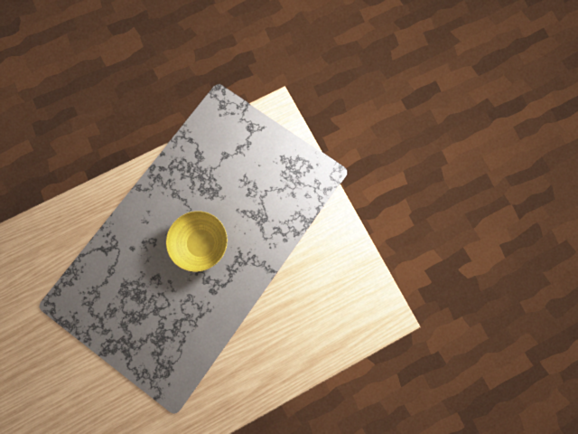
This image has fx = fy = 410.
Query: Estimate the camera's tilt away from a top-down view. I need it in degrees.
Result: 11
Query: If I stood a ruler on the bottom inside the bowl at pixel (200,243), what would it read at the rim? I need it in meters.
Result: 0.036
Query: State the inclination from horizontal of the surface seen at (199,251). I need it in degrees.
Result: 1
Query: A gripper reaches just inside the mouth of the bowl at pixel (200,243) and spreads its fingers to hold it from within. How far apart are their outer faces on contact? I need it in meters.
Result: 0.117
